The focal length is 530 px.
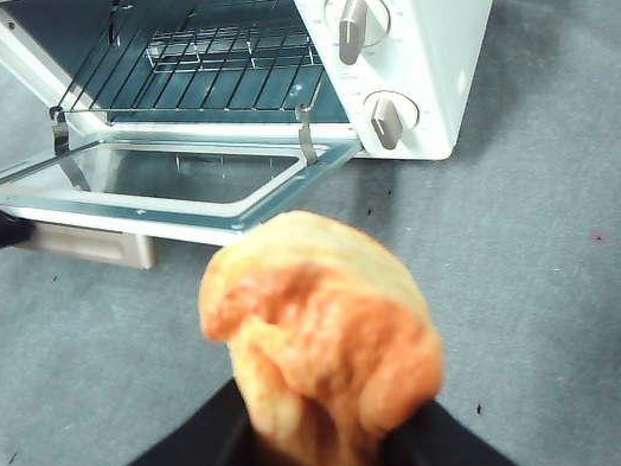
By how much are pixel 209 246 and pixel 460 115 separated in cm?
22.5

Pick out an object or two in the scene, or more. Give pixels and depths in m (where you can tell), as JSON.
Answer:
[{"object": "wire rack", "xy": [215, 64]}, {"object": "bread", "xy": [320, 331], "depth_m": 0.081}]

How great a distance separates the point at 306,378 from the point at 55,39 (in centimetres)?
47.5

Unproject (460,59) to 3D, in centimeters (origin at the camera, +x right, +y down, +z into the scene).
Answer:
(10.0, -11.6, 35.8)

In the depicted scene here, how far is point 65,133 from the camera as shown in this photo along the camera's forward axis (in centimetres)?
51.5

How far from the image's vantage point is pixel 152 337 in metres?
0.423

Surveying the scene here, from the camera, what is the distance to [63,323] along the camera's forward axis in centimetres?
46.4

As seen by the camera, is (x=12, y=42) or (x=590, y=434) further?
(x=12, y=42)

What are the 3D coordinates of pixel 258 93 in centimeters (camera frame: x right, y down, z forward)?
(-4.8, -13.1, 50.0)

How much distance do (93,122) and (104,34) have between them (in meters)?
0.083

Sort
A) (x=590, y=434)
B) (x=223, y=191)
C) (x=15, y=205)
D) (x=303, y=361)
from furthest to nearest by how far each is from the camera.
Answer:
(x=223, y=191) > (x=15, y=205) > (x=590, y=434) > (x=303, y=361)

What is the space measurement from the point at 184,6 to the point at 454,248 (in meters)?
0.402

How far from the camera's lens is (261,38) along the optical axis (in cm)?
53.7

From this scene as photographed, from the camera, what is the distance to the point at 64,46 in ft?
1.536

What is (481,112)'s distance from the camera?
41.7cm

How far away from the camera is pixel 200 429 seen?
0.085 metres

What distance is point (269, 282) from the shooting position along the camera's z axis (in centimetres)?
8.4

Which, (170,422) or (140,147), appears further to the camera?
(140,147)
